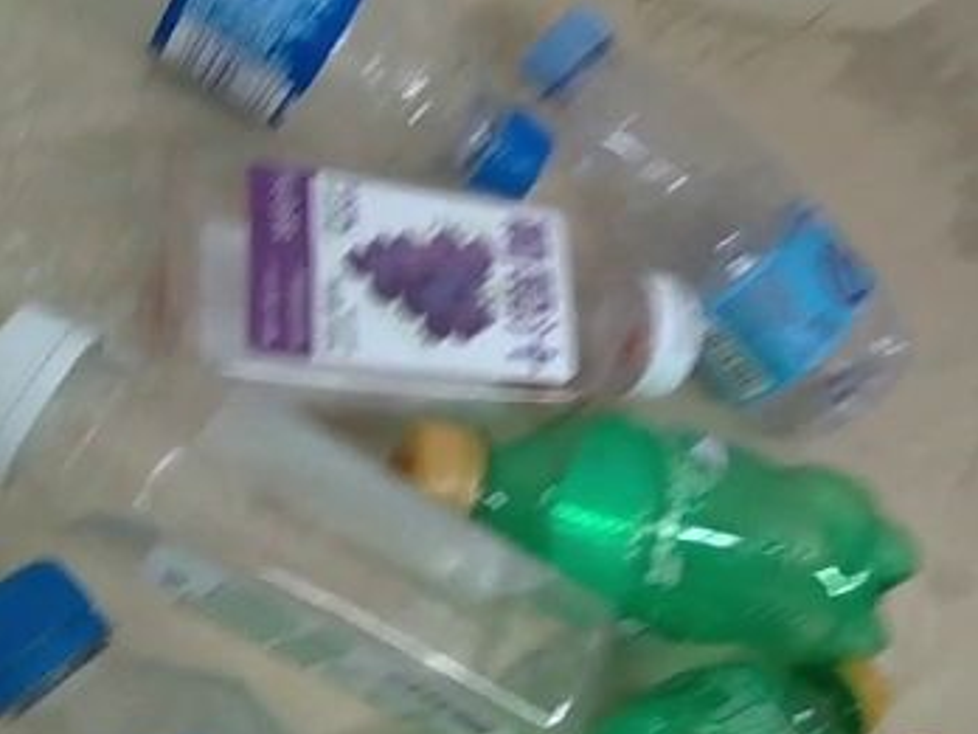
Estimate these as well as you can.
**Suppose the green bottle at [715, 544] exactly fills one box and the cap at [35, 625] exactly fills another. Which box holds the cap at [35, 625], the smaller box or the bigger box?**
The smaller box

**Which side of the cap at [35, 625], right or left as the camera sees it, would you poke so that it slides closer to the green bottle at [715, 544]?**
Left

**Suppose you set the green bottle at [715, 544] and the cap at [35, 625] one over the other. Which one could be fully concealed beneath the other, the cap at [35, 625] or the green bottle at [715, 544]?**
The cap

